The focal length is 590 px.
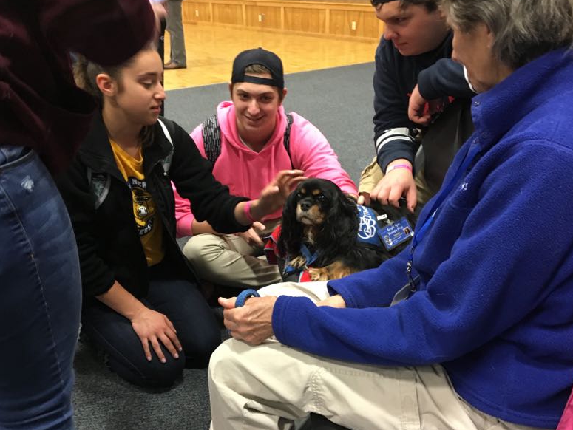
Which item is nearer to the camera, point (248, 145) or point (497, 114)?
point (497, 114)

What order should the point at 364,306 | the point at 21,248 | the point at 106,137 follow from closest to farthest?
the point at 21,248 → the point at 364,306 → the point at 106,137

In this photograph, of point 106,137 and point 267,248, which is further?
point 267,248

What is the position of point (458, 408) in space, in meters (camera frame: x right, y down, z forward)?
(0.31, 0.35, 1.05)

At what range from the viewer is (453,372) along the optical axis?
3.53ft

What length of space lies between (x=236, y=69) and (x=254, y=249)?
2.43 feet

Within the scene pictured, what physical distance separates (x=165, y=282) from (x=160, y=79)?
0.74m

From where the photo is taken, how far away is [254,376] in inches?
44.4

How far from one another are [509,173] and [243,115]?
61.3 inches

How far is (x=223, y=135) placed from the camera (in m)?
2.44

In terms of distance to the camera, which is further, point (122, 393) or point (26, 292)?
point (122, 393)

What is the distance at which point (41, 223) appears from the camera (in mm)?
834

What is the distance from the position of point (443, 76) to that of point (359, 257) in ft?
2.11

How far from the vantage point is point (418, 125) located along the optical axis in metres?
2.14

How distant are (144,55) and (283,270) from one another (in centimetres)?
90

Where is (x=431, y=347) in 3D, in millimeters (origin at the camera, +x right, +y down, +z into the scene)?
(247, 227, 1002)

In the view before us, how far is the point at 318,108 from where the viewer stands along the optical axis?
5405 millimetres

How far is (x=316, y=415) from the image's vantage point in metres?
1.13

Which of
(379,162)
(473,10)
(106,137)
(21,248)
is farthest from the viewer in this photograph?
(379,162)

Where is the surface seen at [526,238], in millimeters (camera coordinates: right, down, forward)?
(355, 35, 877)

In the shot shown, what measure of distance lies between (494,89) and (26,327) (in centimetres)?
82

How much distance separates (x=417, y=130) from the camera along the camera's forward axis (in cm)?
219

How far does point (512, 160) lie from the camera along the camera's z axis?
895mm
